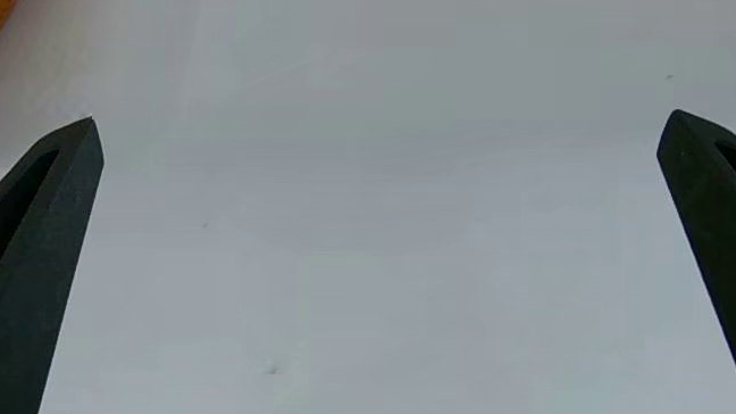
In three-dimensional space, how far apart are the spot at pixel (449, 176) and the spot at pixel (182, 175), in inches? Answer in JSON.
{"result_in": 5.1}
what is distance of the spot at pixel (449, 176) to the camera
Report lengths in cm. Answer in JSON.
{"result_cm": 36.2}
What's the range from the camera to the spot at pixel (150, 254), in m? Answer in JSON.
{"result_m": 0.324}
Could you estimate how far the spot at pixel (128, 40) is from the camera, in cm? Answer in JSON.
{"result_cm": 41.5}
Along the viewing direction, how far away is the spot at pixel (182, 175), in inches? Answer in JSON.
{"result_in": 13.9}
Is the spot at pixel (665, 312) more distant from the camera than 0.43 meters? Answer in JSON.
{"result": false}
